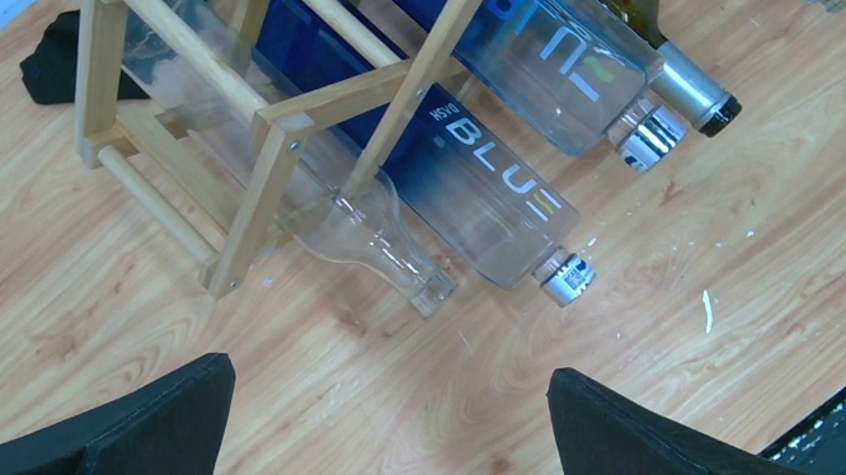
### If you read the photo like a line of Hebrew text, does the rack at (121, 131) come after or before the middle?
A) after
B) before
A

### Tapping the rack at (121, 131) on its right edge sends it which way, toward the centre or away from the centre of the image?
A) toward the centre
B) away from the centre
B

